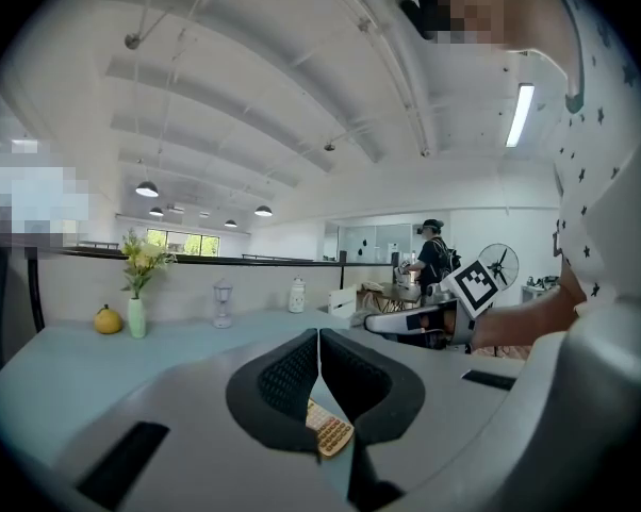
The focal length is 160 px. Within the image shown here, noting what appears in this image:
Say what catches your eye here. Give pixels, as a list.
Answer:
- calculator [328,432]

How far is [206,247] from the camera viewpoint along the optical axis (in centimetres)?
483.9

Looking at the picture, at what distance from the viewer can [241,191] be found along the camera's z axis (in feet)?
15.480

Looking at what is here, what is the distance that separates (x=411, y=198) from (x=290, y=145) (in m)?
2.962

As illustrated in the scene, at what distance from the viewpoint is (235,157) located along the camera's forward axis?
3.477 metres

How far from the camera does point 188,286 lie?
1.757 feet

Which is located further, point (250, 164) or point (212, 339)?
point (250, 164)

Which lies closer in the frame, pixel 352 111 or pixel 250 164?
pixel 352 111

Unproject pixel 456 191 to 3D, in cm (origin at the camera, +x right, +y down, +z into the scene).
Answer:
(269.3, -125.3, 249.8)

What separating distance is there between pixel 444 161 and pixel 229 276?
414.6 centimetres

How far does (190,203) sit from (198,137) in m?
2.689

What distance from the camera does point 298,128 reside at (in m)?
2.744

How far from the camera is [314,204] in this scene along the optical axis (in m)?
4.777

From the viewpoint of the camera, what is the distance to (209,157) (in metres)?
3.167

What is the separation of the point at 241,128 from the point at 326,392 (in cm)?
407.2

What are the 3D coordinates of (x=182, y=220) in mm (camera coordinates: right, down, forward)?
(-4717, -1170, 4380)

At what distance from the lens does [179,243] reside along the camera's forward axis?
172.41 inches
